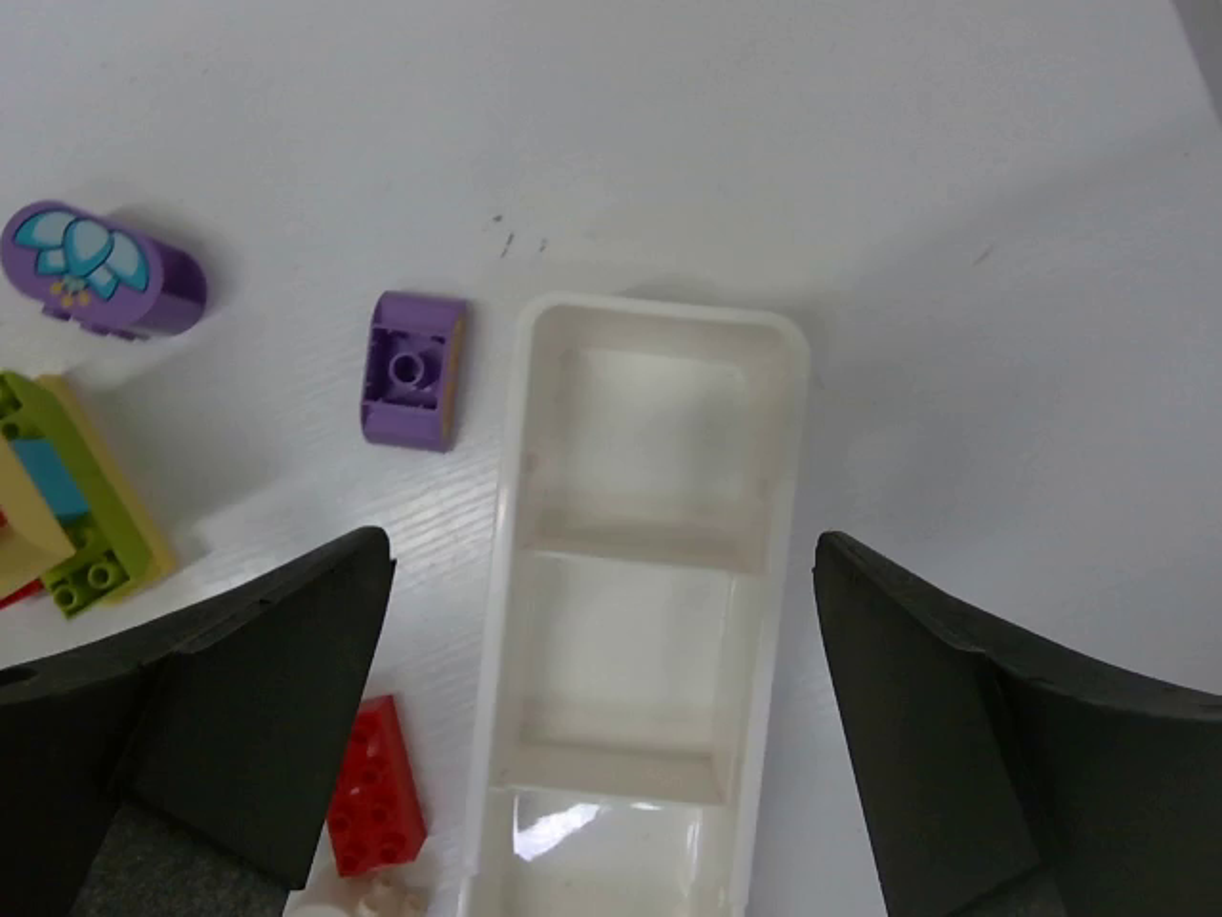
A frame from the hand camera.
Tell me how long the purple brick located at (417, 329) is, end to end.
59 millimeters
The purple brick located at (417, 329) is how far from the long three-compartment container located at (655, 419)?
100 millimeters
